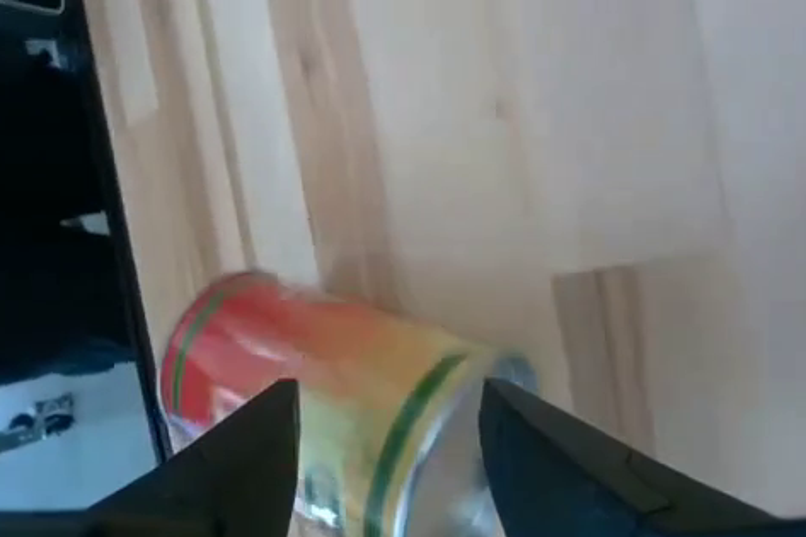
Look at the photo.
the tipped red-and-yellow can forward offset from the jaw tips along the gripper's pointing direction - 2 cm
vertical aim offset for the tipped red-and-yellow can, gripper frame - Down by 2 cm
the tipped red-and-yellow can L/R of the gripper - Left
